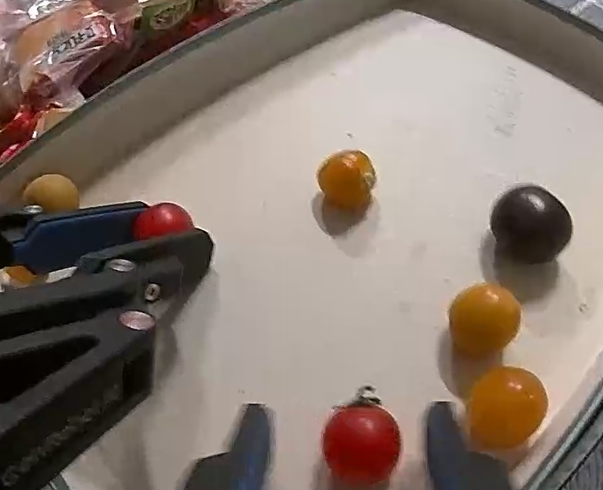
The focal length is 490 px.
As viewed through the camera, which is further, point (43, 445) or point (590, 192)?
point (590, 192)

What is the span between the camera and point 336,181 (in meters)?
0.170

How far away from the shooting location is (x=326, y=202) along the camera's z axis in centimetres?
18.4

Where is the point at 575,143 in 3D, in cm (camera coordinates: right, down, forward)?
(12.3, -4.9, 19.2)

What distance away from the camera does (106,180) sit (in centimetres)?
20.9

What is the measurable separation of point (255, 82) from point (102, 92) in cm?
7.8

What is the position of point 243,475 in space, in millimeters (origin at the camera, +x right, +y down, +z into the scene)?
(-12, 45, 87)

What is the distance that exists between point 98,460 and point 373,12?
26.9 cm

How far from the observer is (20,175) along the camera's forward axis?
18.3cm

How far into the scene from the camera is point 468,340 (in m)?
0.133

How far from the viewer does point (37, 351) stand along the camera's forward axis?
0.253ft

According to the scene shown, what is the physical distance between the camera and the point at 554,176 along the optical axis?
18.1 cm

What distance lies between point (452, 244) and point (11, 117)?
1.839 feet

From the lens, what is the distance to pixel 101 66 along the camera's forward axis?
0.510 metres

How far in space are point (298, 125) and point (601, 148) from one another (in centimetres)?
14.0

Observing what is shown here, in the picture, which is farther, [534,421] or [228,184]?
[228,184]

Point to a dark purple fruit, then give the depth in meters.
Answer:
(529, 224), 0.145 meters

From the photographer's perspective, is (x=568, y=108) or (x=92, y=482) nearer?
(x=92, y=482)
